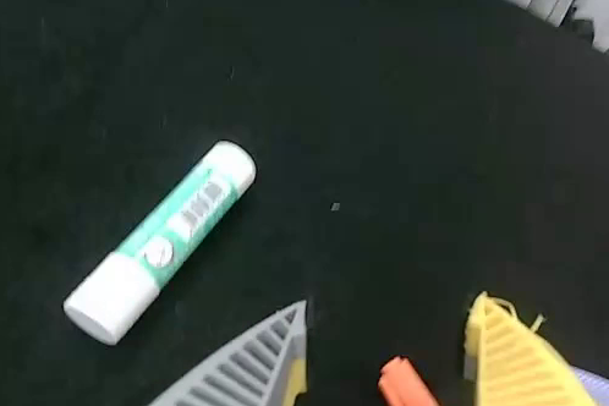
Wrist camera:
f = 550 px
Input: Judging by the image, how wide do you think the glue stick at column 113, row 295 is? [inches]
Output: 0.8 inches
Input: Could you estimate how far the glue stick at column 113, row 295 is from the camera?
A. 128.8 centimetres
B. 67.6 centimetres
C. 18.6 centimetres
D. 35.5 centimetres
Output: C
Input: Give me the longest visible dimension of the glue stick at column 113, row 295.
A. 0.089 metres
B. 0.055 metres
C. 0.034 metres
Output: A
